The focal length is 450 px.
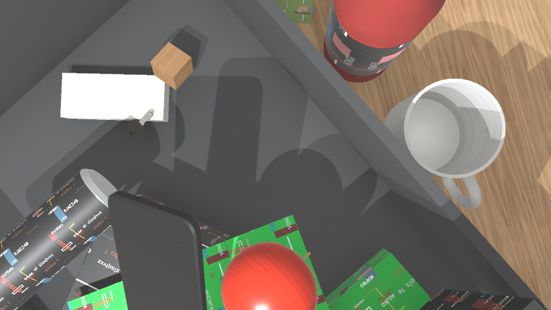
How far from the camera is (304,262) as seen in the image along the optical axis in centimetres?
34.8

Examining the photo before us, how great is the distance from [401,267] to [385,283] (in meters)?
0.020

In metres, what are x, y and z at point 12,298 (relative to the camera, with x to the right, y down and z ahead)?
(-0.213, 0.116, 0.369)

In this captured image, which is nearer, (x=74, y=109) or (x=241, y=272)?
(x=241, y=272)

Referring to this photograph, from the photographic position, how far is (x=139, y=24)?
1.663 ft

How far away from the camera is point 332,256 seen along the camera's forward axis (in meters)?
0.492

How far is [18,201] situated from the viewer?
51.1cm

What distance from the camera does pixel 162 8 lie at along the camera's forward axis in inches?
19.92

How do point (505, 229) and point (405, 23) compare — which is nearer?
point (405, 23)

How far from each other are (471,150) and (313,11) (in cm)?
22.1

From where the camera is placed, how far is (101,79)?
19.20 inches

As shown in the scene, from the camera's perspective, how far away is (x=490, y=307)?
24.1 cm

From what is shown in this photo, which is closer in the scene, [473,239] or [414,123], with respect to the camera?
[473,239]

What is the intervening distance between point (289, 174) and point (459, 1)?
262 mm

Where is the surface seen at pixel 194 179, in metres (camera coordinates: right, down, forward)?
(-0.090, 0.027, 0.501)

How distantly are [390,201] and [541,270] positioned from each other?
17.5cm

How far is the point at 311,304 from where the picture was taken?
33.4 cm

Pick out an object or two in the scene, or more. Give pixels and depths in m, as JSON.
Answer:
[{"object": "box", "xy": [114, 96], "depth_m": 0.487}, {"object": "key", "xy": [138, 127], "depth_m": 0.484}, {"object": "block", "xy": [172, 66], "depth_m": 0.457}, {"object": "mug", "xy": [451, 133], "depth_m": 0.486}]
